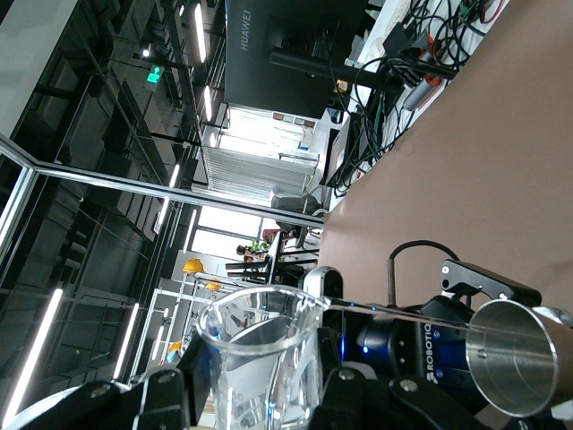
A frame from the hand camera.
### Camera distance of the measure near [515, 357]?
About 0.168 meters from the camera.

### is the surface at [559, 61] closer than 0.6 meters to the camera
Yes.

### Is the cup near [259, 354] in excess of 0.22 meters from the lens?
No.

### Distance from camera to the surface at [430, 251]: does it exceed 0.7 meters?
No.

